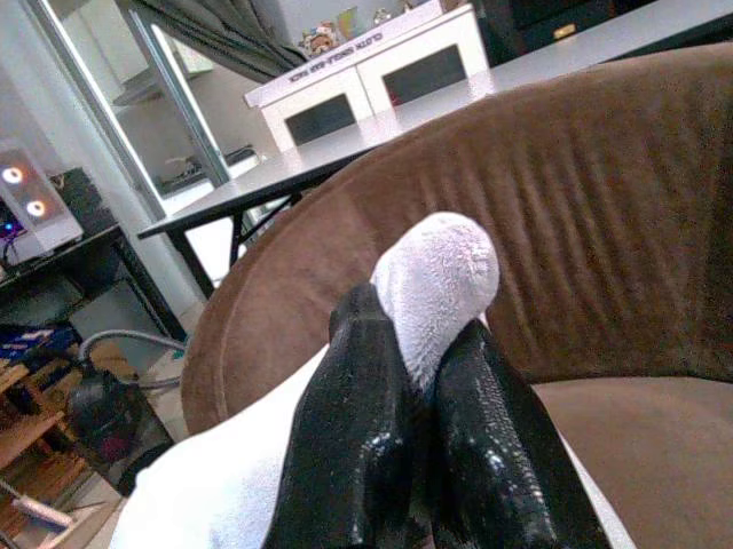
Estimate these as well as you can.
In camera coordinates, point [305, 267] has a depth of 23.3 inches.
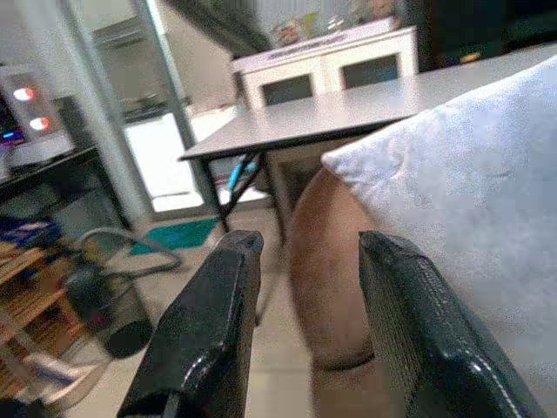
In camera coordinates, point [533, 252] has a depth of 10.0 inches.
